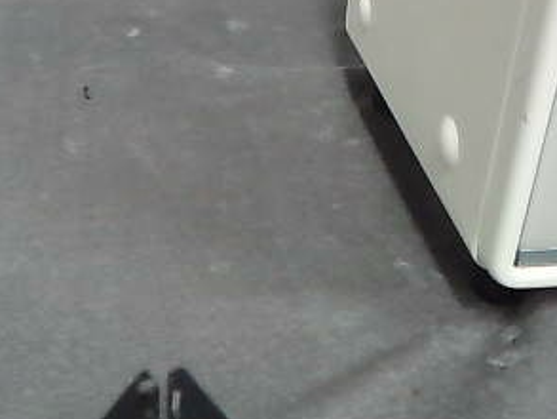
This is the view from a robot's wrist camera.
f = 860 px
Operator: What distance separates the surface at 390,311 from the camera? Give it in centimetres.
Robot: I'd estimate 32.0cm.
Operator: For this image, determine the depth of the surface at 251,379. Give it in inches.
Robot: It's roughly 11.3in from the lens.
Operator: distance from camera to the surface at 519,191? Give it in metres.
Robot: Its depth is about 0.273m.
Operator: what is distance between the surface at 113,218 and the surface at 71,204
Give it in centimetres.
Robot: Roughly 2.2cm in a straight line.
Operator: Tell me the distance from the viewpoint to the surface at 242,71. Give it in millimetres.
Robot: That's 480mm.
